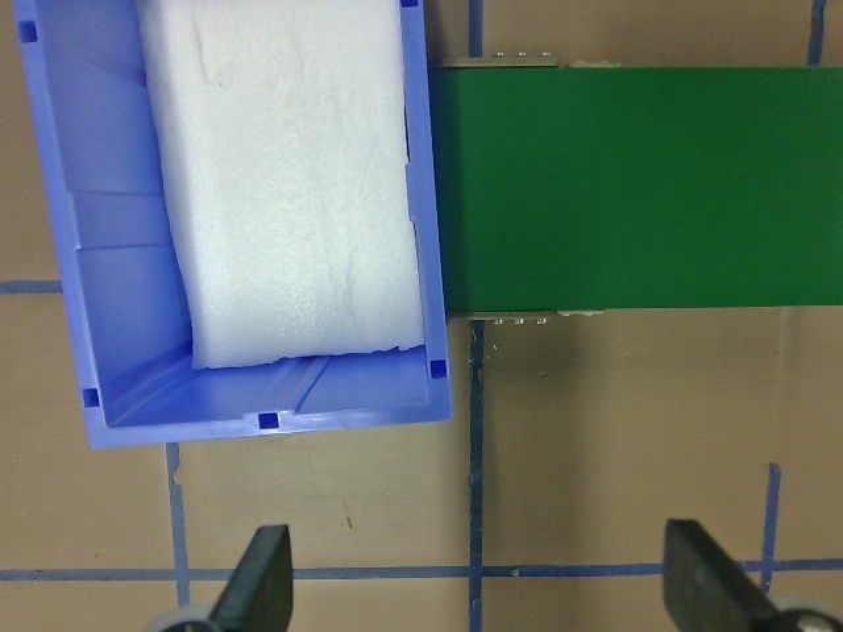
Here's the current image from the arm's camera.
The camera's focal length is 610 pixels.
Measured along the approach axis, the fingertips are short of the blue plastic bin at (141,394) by twenty-one centimetres.
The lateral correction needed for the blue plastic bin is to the left.
